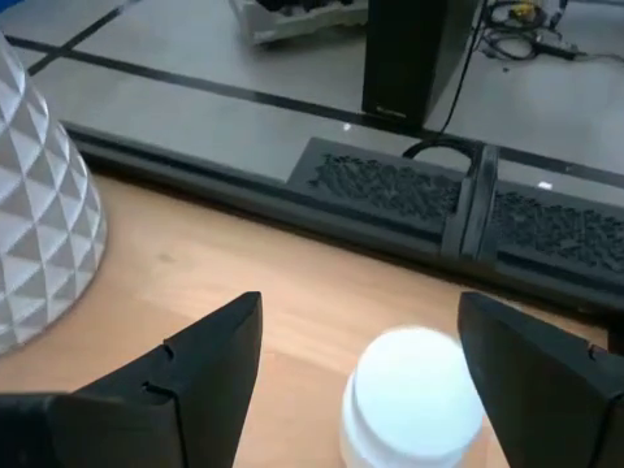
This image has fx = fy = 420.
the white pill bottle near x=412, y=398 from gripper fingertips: 30 millimetres
